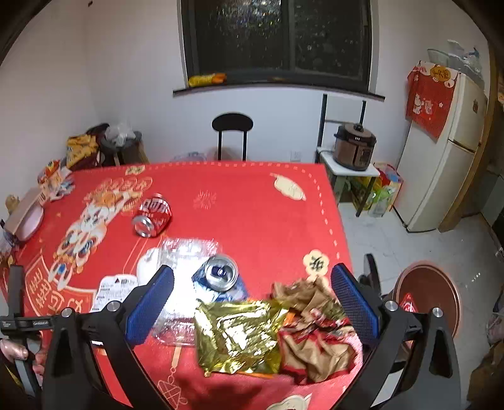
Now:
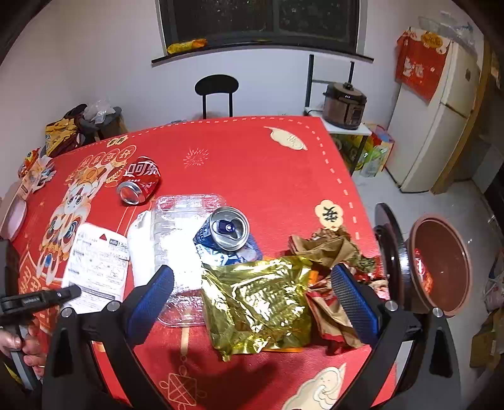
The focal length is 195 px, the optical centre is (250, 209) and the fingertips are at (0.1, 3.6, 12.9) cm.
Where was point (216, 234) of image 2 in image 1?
[209, 277]
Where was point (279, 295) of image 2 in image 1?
[256, 330]
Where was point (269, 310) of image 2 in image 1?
[246, 341]
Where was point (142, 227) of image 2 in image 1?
[150, 262]
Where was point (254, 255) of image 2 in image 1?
[241, 295]
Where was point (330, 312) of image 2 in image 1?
[295, 350]
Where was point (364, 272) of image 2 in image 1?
[333, 319]
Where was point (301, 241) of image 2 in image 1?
[282, 287]
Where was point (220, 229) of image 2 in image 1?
[213, 273]
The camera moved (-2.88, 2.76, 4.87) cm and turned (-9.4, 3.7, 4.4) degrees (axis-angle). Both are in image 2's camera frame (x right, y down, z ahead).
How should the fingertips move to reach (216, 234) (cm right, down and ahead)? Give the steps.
In image 1: (209, 277)
Lens distortion: too large to triangulate
Estimated depth ≈ 22.5 cm
Right of the camera ≈ -4.1 cm
Down from the camera ≈ 2.9 cm
From the fingertips = (right, down, depth) - fingertips = (-4.1, 2.9, 22.5) - (0.1, 3.6, 12.9) = (-4.2, -0.7, 9.6) cm
Between the fingers? no
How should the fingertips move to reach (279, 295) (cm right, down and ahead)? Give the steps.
In image 1: (256, 330)
Lens distortion: significant, but it mostly cancels in the depth
With the camera's turn undone = (256, 330) rotated by (9.4, -3.7, -4.4) degrees = (251, 289)
Shift in x = 251 - 279 = -28 px
Pixels from centre = 251 - 250 = 1 px
Depth = (focal length * move right - pixels from centre * move ahead) / shift = (195 * (-2.88) - 1 * 4.87) / (-28) = (-561.6 - 4.87) / (-28) = -566.47 / (-28) = 20.2 cm
Right of the camera ≈ 3.2 cm
Down from the camera ≈ 9.7 cm
From the fingertips = (right, down, depth) - fingertips = (3.2, 9.7, 20.2) - (0.1, 3.6, 12.9) = (3.1, 6.1, 7.3) cm
Between the fingers? no
